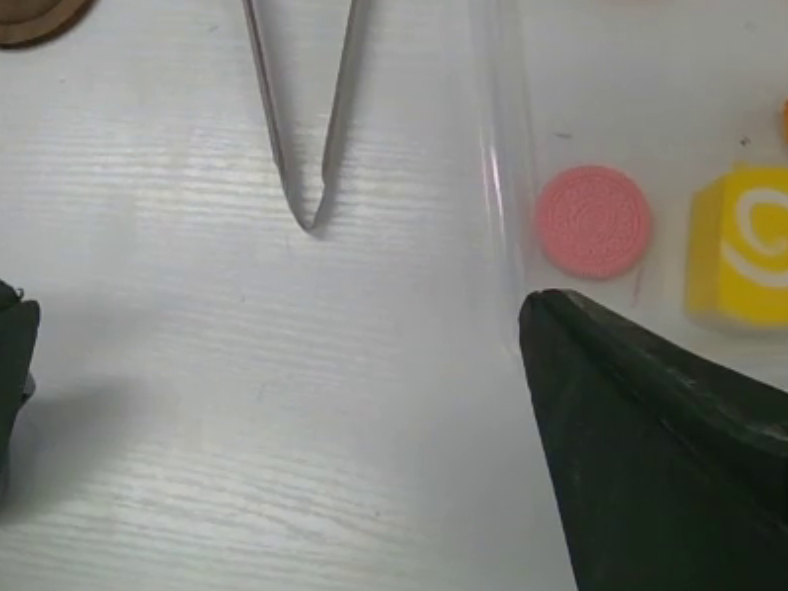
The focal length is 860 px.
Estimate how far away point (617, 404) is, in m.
0.108
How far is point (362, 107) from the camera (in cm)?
36.3
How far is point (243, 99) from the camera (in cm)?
37.2
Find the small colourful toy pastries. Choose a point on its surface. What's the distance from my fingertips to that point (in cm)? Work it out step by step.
Where the fingertips would meet: at (273, 301), depth ~ 14.9 cm
Small colourful toy pastries: at (777, 244), depth ~ 29.6 cm
Ahead = object depth - fingertip depth = 29.6 - 14.9 = 14.7 cm
Right of the fingertips ~ 17.4 cm
Down from the fingertips ~ -0.1 cm
Total distance = sqrt(ahead**2 + right**2 + down**2) = sqrt(14.7**2 + 17.4**2 + (-0.1)**2) = 22.8 cm
